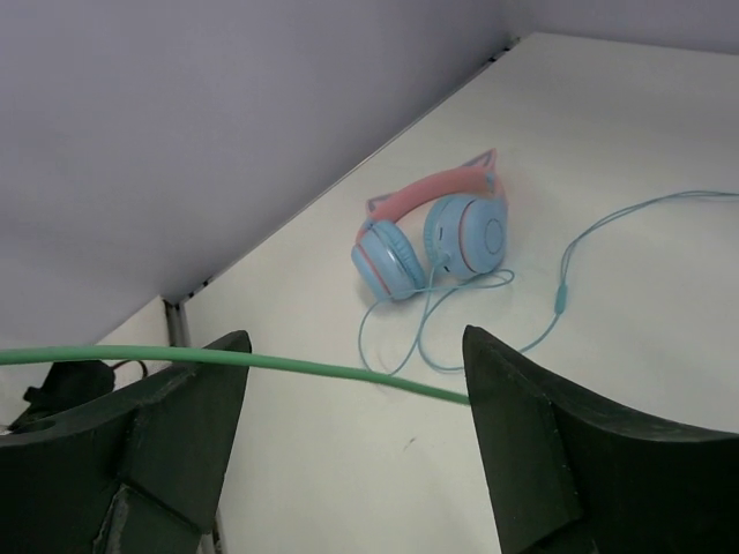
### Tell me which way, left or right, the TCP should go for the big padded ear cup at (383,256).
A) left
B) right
B)

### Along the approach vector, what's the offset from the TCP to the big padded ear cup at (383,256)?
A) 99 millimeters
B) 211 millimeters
B)

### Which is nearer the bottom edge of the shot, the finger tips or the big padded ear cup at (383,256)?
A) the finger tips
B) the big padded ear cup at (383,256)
A)

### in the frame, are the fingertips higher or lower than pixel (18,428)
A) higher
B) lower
A)

